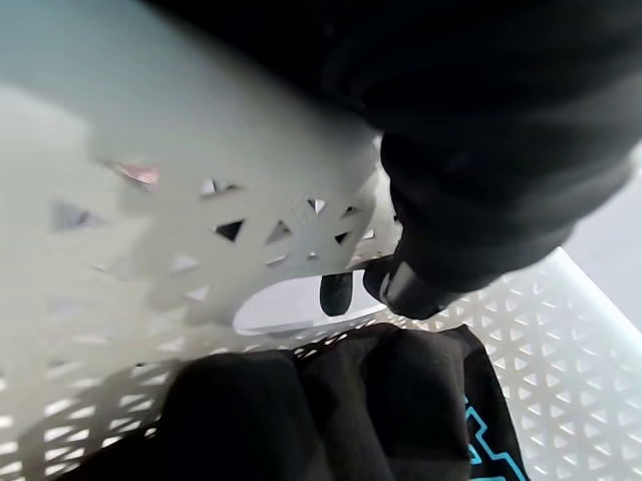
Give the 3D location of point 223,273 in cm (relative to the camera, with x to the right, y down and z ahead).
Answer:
(-2.7, 0.4, 8.3)

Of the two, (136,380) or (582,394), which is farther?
(582,394)

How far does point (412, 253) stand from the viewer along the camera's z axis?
0.280ft

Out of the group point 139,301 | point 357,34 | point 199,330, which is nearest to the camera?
point 357,34

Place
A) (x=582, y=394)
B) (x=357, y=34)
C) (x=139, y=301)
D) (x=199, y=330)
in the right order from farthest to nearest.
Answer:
(x=582, y=394)
(x=199, y=330)
(x=139, y=301)
(x=357, y=34)

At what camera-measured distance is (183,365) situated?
0.10 m

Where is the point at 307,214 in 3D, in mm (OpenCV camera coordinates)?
(-5, -12, 84)

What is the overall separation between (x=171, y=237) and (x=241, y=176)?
0.02m

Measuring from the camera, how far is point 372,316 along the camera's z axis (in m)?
0.17

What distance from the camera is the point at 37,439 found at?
89 mm

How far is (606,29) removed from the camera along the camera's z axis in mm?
36

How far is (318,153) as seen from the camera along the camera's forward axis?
0.07 metres

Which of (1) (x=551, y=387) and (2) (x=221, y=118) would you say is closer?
(2) (x=221, y=118)

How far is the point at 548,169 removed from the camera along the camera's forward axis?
0.168 feet

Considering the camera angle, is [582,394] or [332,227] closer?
[332,227]

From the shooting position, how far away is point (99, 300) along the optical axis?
0.223 ft

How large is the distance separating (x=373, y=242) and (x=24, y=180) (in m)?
0.09

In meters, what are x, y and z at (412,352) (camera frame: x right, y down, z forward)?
(0.041, 0.045, 0.150)

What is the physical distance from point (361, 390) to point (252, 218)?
9.9 cm

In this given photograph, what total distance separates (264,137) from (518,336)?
0.21m

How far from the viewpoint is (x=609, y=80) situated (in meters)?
0.04

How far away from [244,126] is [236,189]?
0.043ft

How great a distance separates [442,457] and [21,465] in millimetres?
150
